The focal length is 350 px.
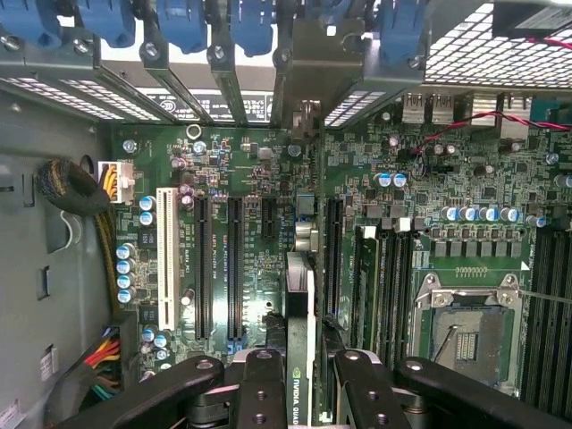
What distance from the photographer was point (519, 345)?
0.24 m

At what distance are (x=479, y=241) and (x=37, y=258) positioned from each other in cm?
24.9

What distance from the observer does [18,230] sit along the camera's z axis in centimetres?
14.3

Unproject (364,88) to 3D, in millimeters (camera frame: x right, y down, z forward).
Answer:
(27, -45, 121)

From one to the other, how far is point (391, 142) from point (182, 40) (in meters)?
0.14

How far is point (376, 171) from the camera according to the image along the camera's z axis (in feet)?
0.73

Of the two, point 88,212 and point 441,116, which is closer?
point 88,212

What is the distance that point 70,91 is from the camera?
0.440ft

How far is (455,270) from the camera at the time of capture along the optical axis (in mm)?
233

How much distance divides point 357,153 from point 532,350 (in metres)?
0.18

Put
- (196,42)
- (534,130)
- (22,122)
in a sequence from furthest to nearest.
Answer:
(534,130)
(22,122)
(196,42)

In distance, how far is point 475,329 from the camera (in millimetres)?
236

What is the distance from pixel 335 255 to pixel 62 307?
154mm

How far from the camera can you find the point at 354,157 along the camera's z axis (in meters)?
0.22

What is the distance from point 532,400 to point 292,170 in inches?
9.13

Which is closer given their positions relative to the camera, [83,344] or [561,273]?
[83,344]

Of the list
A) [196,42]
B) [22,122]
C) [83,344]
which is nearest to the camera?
[196,42]

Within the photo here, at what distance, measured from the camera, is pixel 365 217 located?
22.5cm

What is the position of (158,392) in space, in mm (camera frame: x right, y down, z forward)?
(-31, 43, 86)

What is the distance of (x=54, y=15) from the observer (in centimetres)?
9.6

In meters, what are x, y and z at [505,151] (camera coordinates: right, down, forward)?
(0.140, -0.043, 0.221)

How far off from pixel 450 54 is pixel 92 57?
0.13 meters

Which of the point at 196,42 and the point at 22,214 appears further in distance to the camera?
the point at 22,214
